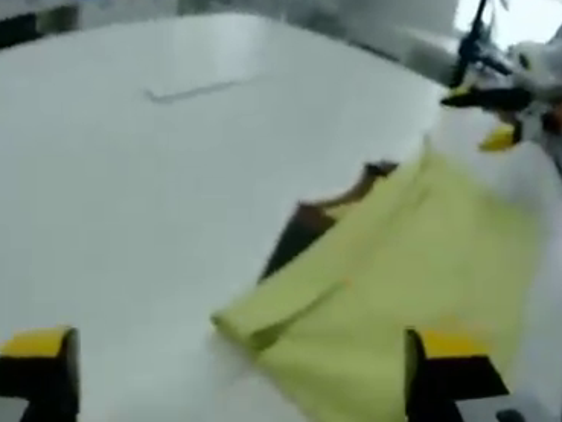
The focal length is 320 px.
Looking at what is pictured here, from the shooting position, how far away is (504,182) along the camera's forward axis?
42.3 cm

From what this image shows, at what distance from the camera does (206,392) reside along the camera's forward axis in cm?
15.3

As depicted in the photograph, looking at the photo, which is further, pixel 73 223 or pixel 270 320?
pixel 73 223

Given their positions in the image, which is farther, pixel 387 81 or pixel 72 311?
pixel 387 81

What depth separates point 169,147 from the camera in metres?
0.316

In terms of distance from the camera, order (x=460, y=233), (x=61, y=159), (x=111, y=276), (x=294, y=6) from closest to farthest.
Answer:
(x=111, y=276) → (x=61, y=159) → (x=460, y=233) → (x=294, y=6)

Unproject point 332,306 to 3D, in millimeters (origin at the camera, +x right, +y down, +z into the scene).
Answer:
(35, 63, 207)

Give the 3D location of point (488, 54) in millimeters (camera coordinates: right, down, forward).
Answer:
(638, -449, 738)

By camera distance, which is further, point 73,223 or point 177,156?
point 177,156

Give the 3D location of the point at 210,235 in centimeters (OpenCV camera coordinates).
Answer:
(-5.2, 1.8, 23.9)

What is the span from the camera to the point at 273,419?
0.486ft

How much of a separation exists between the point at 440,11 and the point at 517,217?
487.2 cm

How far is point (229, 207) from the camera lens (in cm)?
26.5

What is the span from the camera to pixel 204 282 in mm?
207

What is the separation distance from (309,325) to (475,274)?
17.8 cm

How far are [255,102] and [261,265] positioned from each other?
0.925ft

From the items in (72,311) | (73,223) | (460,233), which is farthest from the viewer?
(460,233)

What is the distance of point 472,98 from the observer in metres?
0.370

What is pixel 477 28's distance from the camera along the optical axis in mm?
776

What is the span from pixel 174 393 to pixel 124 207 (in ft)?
0.508

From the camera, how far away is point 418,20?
395.5 cm

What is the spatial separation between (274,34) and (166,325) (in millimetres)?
881

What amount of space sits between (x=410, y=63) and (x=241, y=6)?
4.363 ft
